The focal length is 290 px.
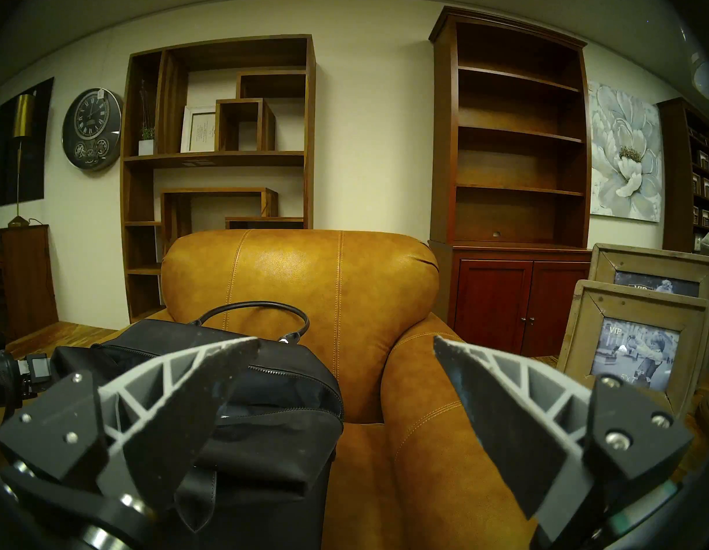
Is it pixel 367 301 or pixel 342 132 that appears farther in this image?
pixel 342 132

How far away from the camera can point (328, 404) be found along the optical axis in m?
0.375

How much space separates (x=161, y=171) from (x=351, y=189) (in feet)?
4.198

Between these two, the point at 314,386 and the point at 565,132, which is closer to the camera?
the point at 314,386

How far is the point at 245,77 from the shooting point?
137.1 cm

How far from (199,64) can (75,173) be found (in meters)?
1.250

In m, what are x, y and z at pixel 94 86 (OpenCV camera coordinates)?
(-1.920, -1.383, 1.532)

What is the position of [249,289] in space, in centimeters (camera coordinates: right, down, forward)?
(-27.5, 3.7, 72.5)

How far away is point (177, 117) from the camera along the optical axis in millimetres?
1553

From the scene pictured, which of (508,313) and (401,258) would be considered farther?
(508,313)

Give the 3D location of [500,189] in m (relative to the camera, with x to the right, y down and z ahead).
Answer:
(0.864, -0.500, 1.613)

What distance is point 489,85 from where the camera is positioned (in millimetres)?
1515

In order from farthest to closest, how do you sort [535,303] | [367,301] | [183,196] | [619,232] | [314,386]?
[619,232] → [183,196] → [535,303] → [367,301] → [314,386]

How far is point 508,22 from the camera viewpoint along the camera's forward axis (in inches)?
50.35

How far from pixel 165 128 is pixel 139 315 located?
116.0cm

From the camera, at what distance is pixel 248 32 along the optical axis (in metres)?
1.543

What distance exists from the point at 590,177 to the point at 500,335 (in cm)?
110.0

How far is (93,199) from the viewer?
1.693m

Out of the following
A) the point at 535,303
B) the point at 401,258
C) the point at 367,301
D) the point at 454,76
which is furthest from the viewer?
the point at 535,303

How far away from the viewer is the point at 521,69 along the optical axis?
62.74 inches

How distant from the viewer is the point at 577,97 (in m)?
1.457

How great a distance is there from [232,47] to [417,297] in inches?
66.66

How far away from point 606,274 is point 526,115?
1519 mm
